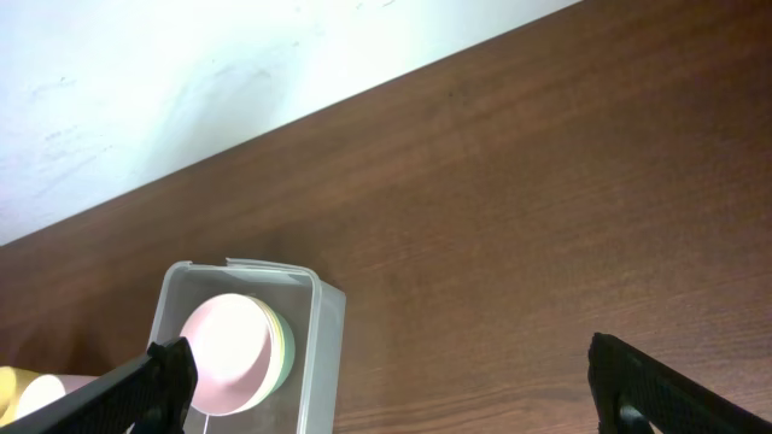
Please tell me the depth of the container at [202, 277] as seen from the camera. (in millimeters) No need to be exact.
440 mm from the camera.
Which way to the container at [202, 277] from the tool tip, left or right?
Left!
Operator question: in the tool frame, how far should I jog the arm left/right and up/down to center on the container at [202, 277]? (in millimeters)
Move 206 mm to the left and 176 mm down.
